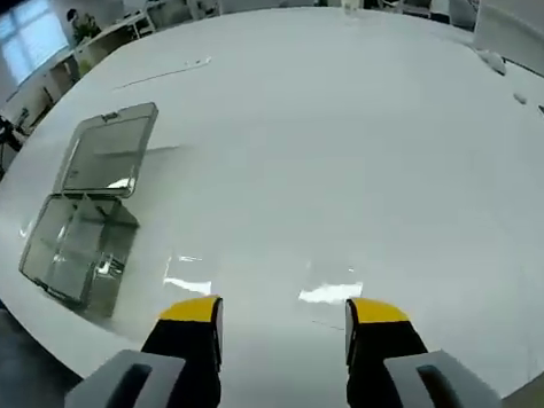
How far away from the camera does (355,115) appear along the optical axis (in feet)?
0.963

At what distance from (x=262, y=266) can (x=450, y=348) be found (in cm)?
18.0

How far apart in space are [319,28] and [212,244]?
2.157 ft

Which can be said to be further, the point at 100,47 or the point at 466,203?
the point at 100,47

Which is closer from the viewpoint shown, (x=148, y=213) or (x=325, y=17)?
(x=148, y=213)

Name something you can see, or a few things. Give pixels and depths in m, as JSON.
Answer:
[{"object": "compartment box", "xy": [85, 217], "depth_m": 0.242}, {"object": "table", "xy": [373, 143], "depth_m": 0.260}]

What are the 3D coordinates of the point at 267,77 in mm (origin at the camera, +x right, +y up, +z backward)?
(-8, 220, -380)

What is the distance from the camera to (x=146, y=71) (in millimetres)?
516

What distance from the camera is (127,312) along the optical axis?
18.2cm

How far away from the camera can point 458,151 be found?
0.783ft

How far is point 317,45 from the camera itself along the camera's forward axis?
17.98 inches

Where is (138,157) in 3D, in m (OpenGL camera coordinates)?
(-0.142, 0.048, -0.225)

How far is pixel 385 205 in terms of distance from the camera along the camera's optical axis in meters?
0.214

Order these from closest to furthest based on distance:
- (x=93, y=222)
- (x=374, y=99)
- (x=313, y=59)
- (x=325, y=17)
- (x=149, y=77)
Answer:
(x=93, y=222) → (x=374, y=99) → (x=313, y=59) → (x=149, y=77) → (x=325, y=17)

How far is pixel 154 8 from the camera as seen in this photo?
1388 mm

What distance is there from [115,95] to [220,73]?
29.9 cm

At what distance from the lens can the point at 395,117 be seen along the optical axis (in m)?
0.285

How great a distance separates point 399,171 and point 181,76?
1.518ft
